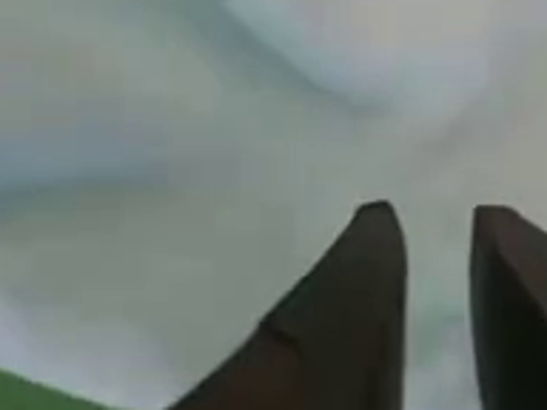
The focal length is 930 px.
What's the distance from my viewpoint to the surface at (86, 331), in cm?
Depth: 14.9 centimeters.
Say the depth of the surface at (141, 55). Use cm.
Close to 14.6 centimeters.
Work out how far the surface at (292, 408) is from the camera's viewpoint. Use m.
Estimated at 0.063 meters.
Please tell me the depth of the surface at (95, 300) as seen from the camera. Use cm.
It's about 14.9 centimeters away.
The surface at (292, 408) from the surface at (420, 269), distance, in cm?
Straight line: 9.6 centimeters.
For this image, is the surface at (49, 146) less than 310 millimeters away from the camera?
yes
